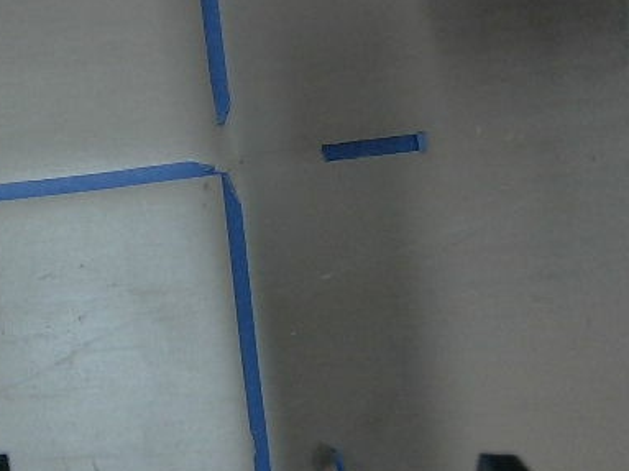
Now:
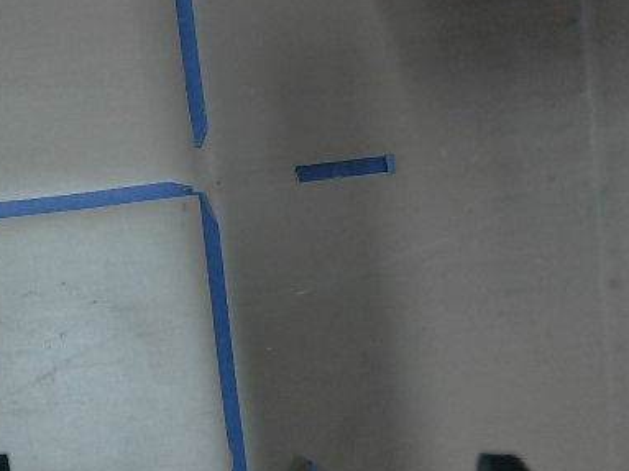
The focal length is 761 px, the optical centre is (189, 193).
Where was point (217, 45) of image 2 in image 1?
[241, 18]
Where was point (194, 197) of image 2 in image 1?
[216, 177]
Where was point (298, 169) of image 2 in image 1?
[324, 148]
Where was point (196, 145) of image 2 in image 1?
[218, 122]
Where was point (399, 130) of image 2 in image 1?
[432, 107]
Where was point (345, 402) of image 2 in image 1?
[373, 390]
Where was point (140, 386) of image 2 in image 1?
[161, 371]
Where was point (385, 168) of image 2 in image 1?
[416, 146]
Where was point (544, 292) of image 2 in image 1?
[583, 277]
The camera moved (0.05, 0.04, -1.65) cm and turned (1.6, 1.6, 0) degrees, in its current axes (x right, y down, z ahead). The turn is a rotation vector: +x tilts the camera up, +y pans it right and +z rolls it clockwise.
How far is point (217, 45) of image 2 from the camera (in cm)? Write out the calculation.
In image 1: (241, 18)
Lens distortion: small
Without the rotation = (241, 18) rotated by (-1.6, -1.6, 0) degrees = (219, 40)
Parallax in y = 40 − 45 = -5 px, too small to triangulate
Estimated depth ≈ 46.7 cm
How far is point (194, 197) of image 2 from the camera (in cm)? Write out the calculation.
In image 1: (216, 177)
Lens distortion: small
Without the rotation = (216, 177) rotated by (-1.6, -1.6, 0) degrees = (195, 198)
Parallax in x = 195 − 194 = 1 px, too small to triangulate
Estimated depth ≈ 47.5 cm
